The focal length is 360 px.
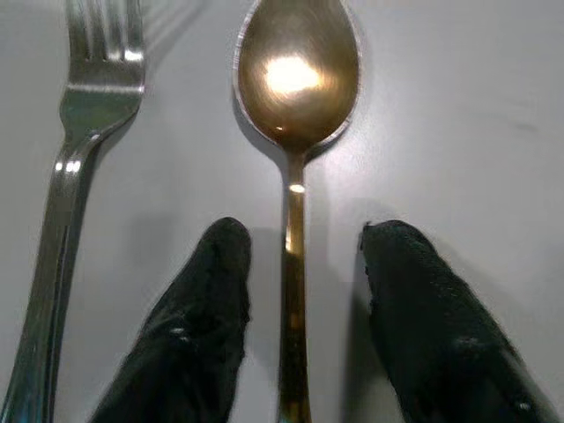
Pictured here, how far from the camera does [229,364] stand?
0.070 m

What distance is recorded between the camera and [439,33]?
119mm

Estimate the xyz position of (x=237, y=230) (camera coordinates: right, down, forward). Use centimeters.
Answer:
(-1.3, 0.7, 10.1)

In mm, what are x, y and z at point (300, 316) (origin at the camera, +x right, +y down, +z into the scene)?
(5, 29, 95)

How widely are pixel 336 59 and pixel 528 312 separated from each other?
0.301ft

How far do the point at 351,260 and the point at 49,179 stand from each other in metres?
0.098

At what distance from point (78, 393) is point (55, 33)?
0.116 metres

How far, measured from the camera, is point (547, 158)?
11.0 cm

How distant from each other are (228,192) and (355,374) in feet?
0.208

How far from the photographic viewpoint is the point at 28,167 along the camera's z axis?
0.114 metres

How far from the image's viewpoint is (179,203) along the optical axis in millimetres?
113

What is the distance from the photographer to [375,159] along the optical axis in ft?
0.362

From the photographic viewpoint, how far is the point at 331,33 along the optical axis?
108mm

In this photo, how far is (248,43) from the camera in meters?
0.109

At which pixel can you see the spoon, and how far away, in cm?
(294, 105), 10.9 cm
